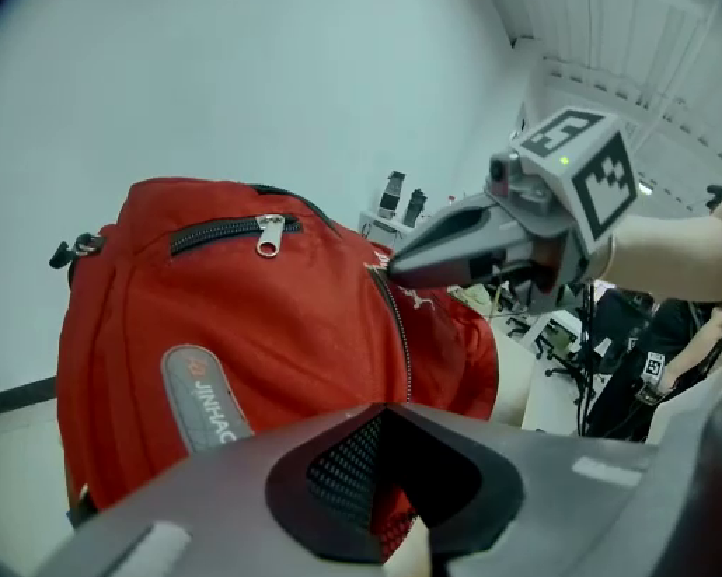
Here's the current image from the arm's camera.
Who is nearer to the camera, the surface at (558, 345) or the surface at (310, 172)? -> the surface at (310, 172)
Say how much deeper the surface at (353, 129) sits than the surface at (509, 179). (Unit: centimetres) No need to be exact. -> about 72 centimetres
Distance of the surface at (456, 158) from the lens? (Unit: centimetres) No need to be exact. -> about 142 centimetres
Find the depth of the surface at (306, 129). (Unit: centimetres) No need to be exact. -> about 73 centimetres
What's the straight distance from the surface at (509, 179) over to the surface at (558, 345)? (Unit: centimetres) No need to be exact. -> about 301 centimetres
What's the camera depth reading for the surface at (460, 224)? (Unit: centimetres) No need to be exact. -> about 18 centimetres
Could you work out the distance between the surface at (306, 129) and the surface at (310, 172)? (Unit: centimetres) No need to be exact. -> about 18 centimetres
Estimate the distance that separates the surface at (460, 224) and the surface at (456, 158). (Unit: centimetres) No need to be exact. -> about 169 centimetres
